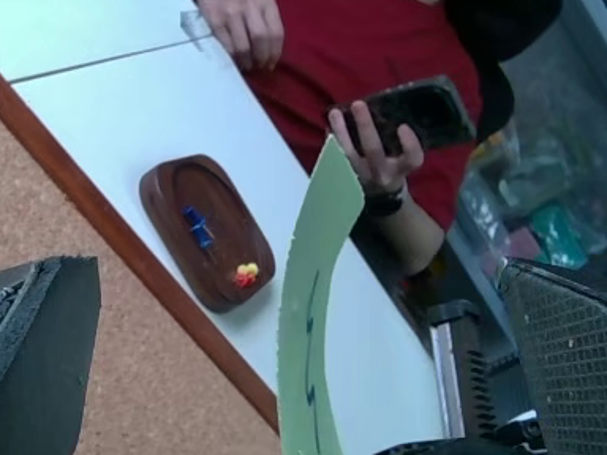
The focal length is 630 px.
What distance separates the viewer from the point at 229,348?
30.3cm

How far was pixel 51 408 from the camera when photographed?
0.077 metres

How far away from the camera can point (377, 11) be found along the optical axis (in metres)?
0.863

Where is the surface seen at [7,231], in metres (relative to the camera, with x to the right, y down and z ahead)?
(-0.106, 0.001, 0.214)

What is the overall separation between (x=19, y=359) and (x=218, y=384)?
0.225 metres

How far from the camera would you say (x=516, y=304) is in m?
0.105

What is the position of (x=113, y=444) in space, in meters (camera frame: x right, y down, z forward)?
(-0.066, 0.075, 0.209)

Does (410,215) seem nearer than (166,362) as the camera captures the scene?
No

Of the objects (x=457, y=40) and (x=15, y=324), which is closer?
(x=15, y=324)

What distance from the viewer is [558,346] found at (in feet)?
0.303

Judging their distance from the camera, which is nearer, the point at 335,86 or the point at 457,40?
the point at 335,86

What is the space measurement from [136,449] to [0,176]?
0.114 m

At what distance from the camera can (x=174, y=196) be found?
1.109ft

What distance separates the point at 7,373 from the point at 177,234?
0.262 metres

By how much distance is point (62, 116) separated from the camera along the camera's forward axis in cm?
29.6

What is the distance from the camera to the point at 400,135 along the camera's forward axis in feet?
2.092
